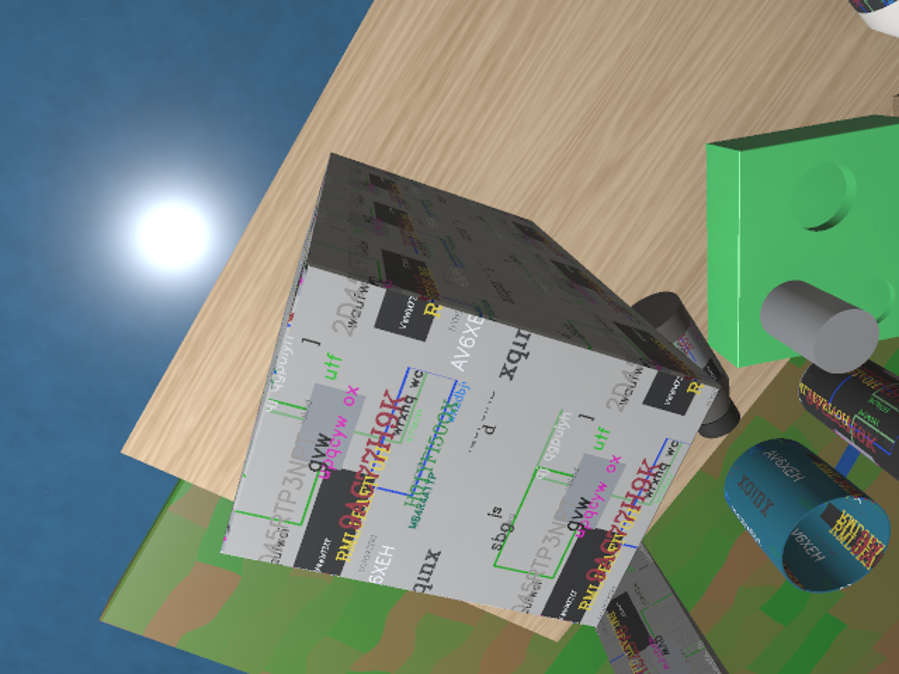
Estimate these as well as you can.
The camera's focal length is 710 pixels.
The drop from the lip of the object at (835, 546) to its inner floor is 2.9 in.
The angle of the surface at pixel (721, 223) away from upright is 0 degrees.
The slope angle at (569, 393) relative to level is 0 degrees.
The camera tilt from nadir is 22 degrees.
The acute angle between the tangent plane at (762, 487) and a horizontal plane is 88 degrees.
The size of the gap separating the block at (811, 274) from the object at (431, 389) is 4.4 in.
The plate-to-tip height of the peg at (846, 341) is 2.1 in.
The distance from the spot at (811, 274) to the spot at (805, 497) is 5.7 in.
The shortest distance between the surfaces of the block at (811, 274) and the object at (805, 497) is 3.4 in.
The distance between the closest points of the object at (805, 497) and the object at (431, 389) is 8.5 in.
